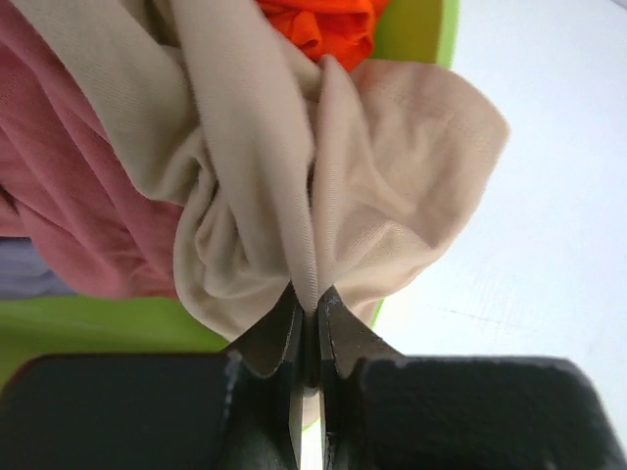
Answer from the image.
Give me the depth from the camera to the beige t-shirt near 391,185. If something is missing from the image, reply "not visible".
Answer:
15.5 cm
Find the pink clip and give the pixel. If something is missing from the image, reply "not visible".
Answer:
not visible
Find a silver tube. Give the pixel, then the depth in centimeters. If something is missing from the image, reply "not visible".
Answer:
not visible
